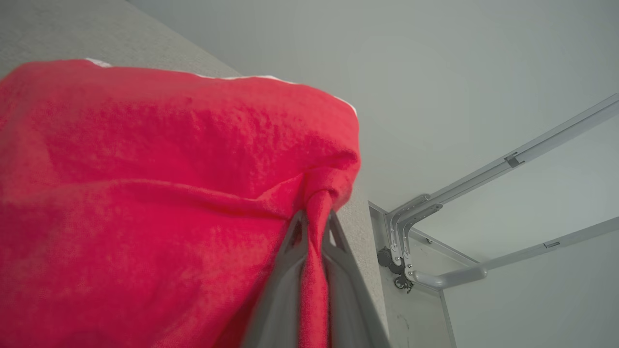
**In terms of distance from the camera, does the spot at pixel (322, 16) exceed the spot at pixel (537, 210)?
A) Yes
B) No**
B

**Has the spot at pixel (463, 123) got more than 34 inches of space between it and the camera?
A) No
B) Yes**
A

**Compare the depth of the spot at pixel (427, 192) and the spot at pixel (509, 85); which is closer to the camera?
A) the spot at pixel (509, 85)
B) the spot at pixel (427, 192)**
A

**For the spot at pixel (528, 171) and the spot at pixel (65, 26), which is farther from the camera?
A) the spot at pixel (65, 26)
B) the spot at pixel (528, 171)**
B

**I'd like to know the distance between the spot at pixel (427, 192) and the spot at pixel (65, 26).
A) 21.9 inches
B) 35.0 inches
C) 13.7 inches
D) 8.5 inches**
B

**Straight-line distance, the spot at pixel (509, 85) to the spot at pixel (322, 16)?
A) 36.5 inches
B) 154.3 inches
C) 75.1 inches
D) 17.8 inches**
D

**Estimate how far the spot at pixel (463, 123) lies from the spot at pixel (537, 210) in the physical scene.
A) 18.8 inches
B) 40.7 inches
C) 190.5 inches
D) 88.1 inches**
A

